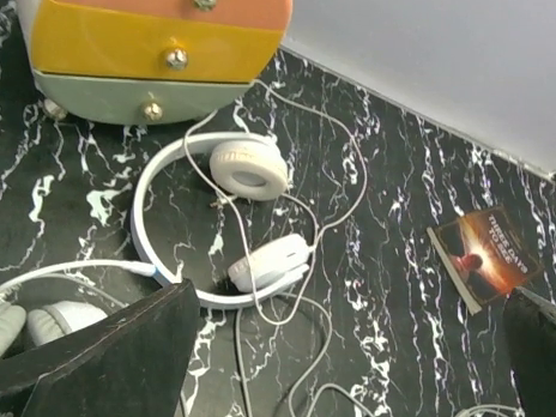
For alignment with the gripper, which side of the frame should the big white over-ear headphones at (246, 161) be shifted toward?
right
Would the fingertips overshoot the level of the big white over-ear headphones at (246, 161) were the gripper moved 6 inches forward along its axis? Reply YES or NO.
NO
